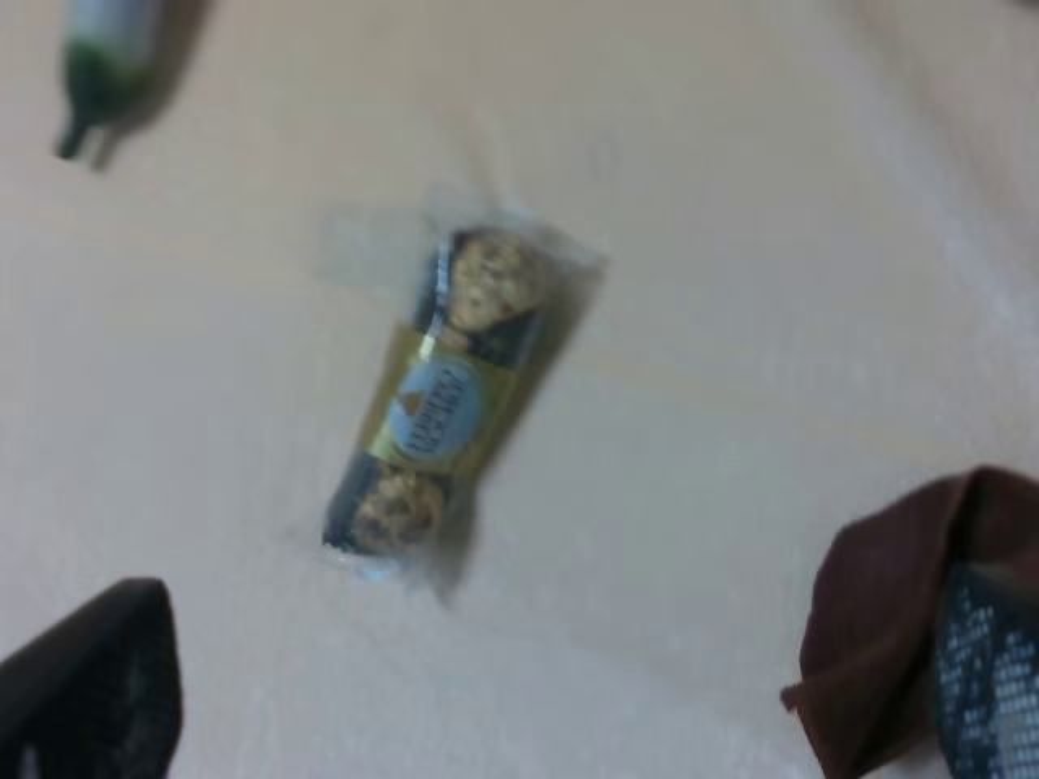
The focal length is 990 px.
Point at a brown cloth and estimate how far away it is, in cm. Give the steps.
Pixel: (861, 698)
Endpoints: (810, 740), (997, 471)
Apparent span = sqrt((997 - 810)**2 + (740 - 471)**2) = 328 px
True span ~ 10.1 cm
Distance from the camera = focal length * true span / apparent span = 990 * 10.1 / 328 = 30.5 cm
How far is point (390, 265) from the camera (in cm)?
35.3
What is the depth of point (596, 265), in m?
0.34
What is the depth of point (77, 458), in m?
0.38
